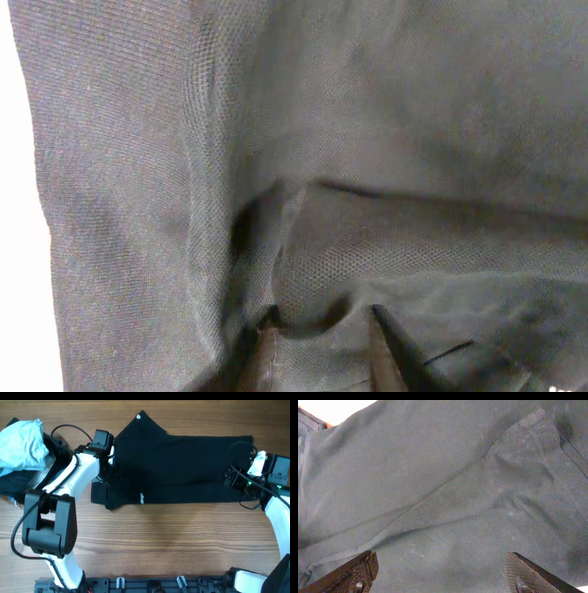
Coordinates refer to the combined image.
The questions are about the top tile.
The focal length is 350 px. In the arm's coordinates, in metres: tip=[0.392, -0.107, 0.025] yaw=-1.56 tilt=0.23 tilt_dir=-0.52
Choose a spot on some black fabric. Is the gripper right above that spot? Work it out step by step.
Black fabric: pixel (413, 130)
Where the gripper would land: (315, 286)
Error right in the picture ≈ 0.034 m
Error up in the picture ≈ 0.049 m
Picture right, in the arm's axes = (cos(yaw), sin(yaw)) = (cos(-1.56), sin(-1.56)) = (0.011, -1.000)
Picture up, in the arm's axes = (-sin(yaw), cos(yaw)) = (1.000, 0.011)
Move = error right × picture right + error up × picture up = 0.034 × (0.011, -1.000) + 0.049 × (1.000, 0.011) = (0.049, -0.033) m
New position = tip + move = (0.392, -0.107) + (0.049, -0.033) = (0.441, -0.140) m
Distance to move = √(0.049² + (-0.033)²) = 0.059 m
Lined up (within 0.02 m)? 0.059 ≥ 0.02, so no
